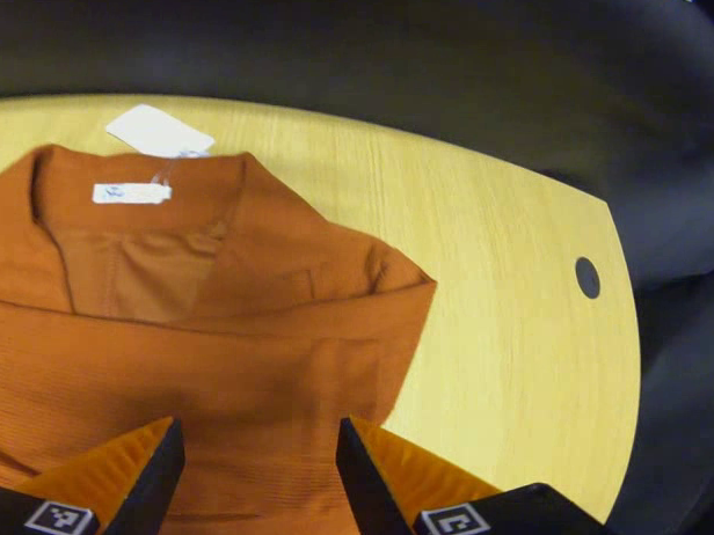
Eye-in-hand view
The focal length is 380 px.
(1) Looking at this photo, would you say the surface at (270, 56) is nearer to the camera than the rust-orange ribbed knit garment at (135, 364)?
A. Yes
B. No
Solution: B
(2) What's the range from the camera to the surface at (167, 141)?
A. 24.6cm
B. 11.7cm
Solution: A
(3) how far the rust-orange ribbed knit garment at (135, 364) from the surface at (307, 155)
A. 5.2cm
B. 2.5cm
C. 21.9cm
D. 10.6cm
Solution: C
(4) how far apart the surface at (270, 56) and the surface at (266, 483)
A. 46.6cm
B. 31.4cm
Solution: B
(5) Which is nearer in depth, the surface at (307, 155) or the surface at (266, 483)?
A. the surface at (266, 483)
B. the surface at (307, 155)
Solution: A
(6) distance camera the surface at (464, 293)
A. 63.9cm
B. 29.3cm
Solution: B
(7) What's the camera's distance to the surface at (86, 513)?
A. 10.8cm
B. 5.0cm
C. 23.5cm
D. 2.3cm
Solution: B
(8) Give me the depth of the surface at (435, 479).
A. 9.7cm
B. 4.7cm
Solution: A
